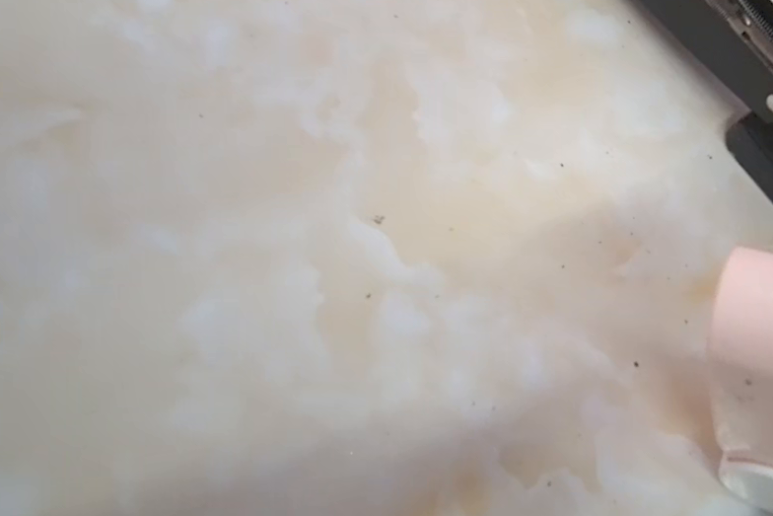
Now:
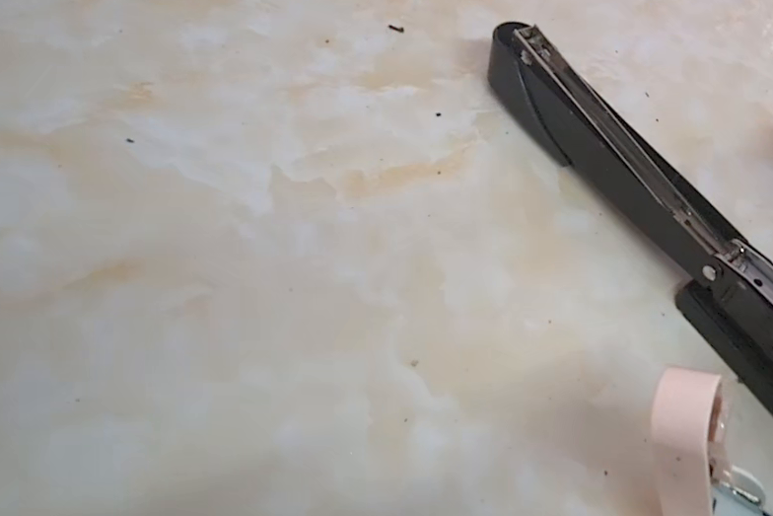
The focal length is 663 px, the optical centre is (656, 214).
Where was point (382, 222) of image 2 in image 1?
[329, 23]
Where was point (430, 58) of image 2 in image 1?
out of view
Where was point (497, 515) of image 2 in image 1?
[494, 420]
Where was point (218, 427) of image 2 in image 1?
[102, 306]
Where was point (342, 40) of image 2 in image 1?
out of view
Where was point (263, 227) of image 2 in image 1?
[158, 25]
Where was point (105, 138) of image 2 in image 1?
out of view
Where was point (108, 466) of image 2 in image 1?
out of view
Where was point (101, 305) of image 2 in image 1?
out of view
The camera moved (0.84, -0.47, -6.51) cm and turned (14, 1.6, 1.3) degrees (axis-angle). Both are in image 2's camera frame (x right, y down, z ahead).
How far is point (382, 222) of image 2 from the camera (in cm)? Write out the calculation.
Match in image 1: (329, 23)
Lens distortion: small, but non-square pixels can throw off triangulation
Depth by eye ≈ 24.9 cm
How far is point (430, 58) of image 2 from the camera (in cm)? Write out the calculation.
Match in image 1: out of view, so can't triangulate
Depth by eye ≈ 31.1 cm
